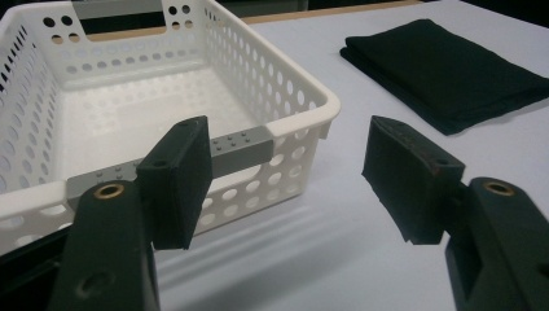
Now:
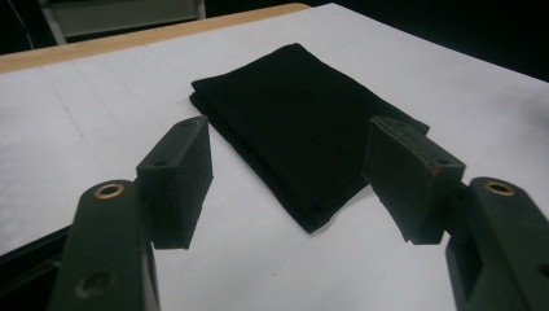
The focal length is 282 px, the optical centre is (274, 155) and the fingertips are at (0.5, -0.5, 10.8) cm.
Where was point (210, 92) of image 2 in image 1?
[361, 45]
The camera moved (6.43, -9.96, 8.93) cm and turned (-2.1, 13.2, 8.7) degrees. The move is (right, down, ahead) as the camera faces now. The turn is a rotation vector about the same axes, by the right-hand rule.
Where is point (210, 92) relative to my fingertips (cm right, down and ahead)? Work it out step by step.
Same point in image 1: (361, 45)
Lens distortion: small
With the camera's turn undone = (361, 45) rotated by (2.1, -13.2, -8.7) degrees = (277, 30)
Disparity in x = 277 - 210 = 67 px
Pixels from centre = 277 - 274 = 3 px
Depth = (focal length · move right - pixels from centre · move ahead) / disparity = (282 · 6.43 - 3 · 8.93) / 67 = (1813.26 - 26.79) / 67 = 1786.47 / 67 = 26.7 cm
Right of the camera = (x - centre x) · depth / focal length = (210 - 274) · 26.7 / 282 = -6.1 cm
Down from the camera = (y - centre y) · depth / focal length = (92 - 155) · 26.7 / 282 = -6.0 cm
Offset = (right, down, depth) - fingertips = (-6.1, -6.0, 26.7) - (0.5, -0.5, 10.8) = (-6.6, -5.5, 15.9) cm
Is that point where the fingertips would close? no
